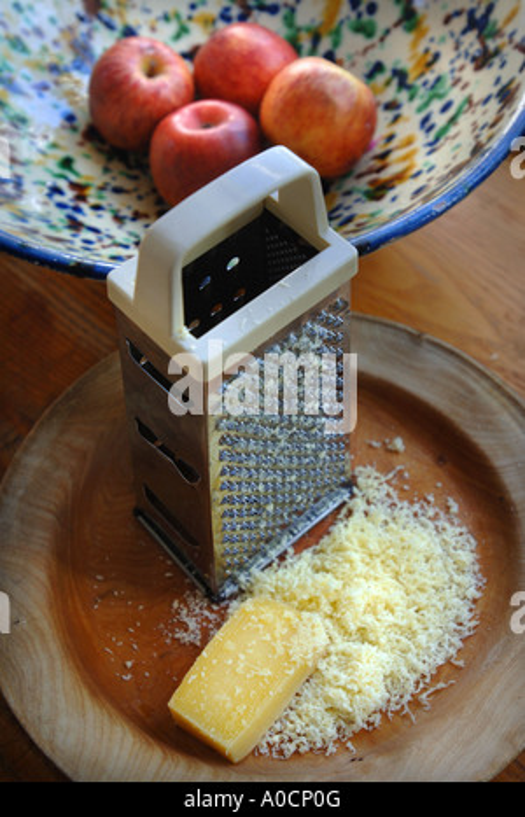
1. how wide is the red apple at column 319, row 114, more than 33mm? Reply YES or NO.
YES
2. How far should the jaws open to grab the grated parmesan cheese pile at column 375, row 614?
Roughly 93mm
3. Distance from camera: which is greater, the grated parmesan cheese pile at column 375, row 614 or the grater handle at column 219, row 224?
The grated parmesan cheese pile
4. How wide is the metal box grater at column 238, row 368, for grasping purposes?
Roughly 100mm
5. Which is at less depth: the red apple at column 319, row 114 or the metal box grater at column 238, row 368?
The metal box grater
